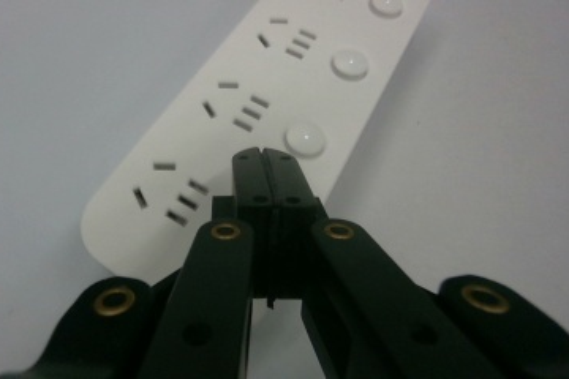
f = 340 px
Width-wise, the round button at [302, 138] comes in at 0.6 inches.
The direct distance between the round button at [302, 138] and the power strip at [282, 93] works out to 0.9 inches.
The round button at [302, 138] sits 5.0 inches from the camera.
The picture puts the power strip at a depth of 5.4 inches.
